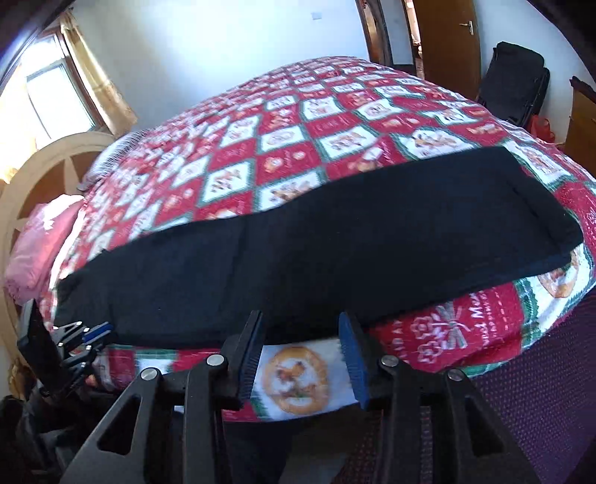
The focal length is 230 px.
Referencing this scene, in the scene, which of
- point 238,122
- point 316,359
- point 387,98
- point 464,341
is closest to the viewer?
point 464,341

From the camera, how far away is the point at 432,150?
206 millimetres

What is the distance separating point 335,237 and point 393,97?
0.439 metres

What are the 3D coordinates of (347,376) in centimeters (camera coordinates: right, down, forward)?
(2.8, 7.1, 12.0)

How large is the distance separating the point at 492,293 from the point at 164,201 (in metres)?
0.473

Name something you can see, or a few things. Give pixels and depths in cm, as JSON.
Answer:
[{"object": "black pants", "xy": [317, 252], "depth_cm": 16.0}, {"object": "quilt", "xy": [291, 376], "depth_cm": 13.6}]

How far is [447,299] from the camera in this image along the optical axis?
10.3 centimetres

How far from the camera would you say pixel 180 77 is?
5.051 ft

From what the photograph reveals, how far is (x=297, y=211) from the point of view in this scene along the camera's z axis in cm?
19.6

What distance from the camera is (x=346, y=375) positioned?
120 mm

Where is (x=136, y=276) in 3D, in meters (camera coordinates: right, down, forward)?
(-0.227, 0.028, 0.260)

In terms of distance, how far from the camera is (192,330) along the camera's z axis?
193mm

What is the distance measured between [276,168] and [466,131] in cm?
27.8

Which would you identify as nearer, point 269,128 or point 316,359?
point 316,359

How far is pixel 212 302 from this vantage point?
0.653ft

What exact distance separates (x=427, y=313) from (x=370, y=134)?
281 mm

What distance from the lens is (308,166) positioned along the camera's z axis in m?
0.287

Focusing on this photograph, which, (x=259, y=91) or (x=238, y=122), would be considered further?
(x=259, y=91)
